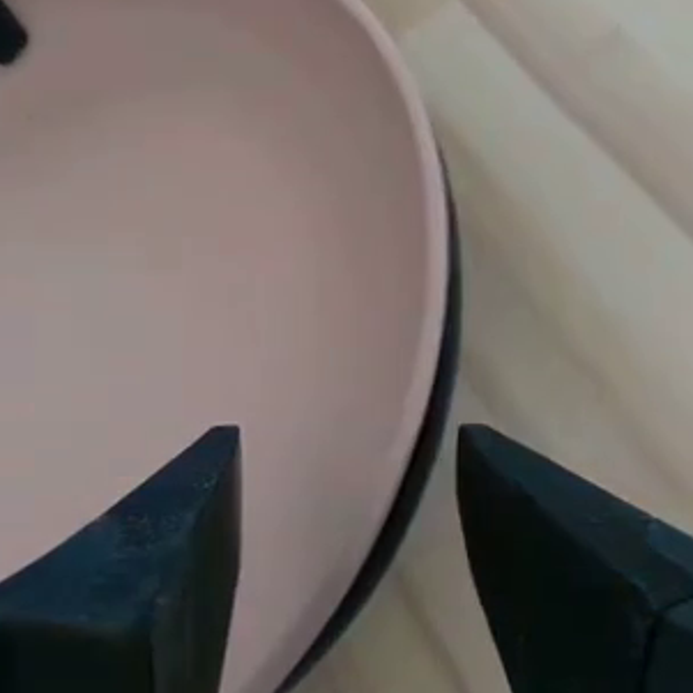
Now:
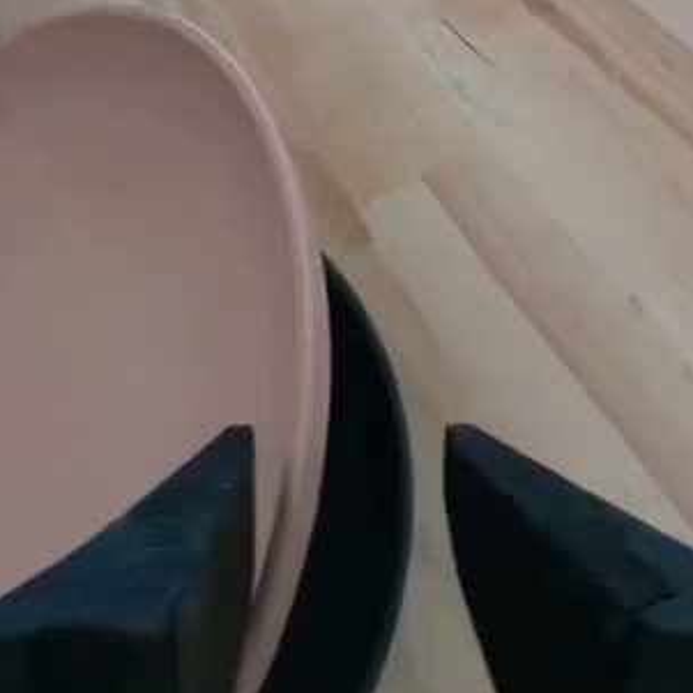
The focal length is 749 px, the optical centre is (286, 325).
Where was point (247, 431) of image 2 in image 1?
on the gripper
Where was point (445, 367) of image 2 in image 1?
[504, 209]
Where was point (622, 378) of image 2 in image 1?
out of view
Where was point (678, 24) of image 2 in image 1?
out of view
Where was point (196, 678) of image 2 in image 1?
on the gripper
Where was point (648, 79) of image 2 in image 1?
out of view
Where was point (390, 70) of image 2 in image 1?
out of view
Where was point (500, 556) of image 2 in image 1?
on the gripper
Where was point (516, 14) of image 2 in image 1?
out of view
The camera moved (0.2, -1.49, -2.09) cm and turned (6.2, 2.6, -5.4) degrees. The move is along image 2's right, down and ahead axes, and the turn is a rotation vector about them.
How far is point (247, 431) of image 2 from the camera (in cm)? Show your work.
In image 1: it moves with the camera, so can't triangulate
Depth: about 10.2 cm
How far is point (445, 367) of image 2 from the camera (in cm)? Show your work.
In image 1: (504, 209)
Lens distortion: small
Without the rotation = (504, 209) rotated by (-6.2, -2.6, 5.4) degrees = (472, 311)
Disparity in y = 311 - 367 = -56 px
Pixels from centre = 311 - 325 = -14 px
Depth = (focal length * move down - pixels from centre * move ahead) / disparity = (749 * (-1.49) - (-14) * (-2.09)) / (-56) = (-1116.01 - 29.26) / (-56) = -1145.27 / (-56) = 20.5 cm
